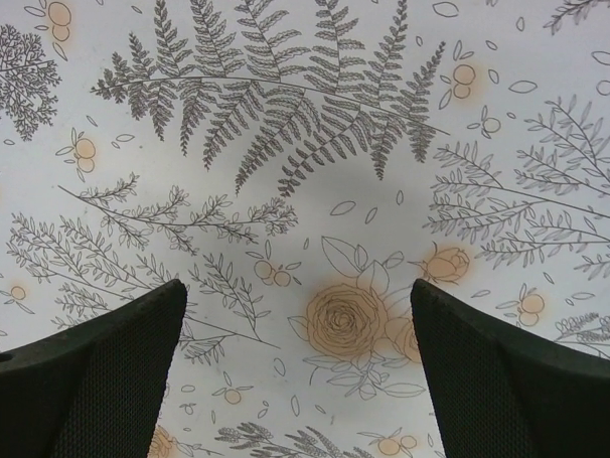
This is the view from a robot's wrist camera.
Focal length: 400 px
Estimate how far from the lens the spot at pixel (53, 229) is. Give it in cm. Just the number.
20.3
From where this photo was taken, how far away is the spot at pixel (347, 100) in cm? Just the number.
17.4
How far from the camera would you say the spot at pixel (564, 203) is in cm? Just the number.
17.4
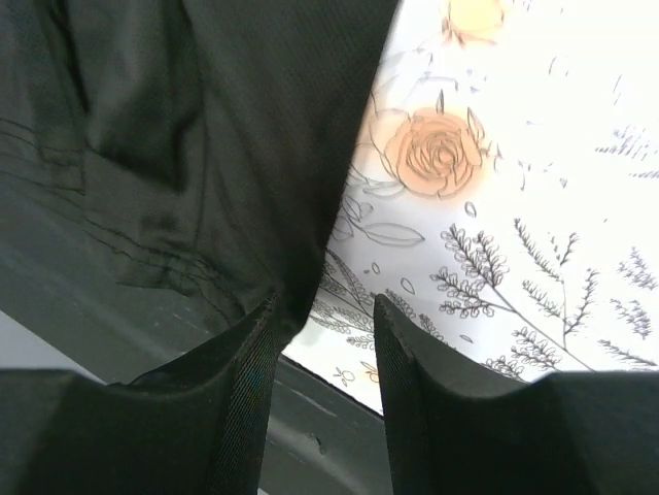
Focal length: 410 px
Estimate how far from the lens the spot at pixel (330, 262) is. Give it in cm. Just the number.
15.4
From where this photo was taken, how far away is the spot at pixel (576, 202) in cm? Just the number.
11.3
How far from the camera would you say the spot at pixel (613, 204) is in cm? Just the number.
10.9
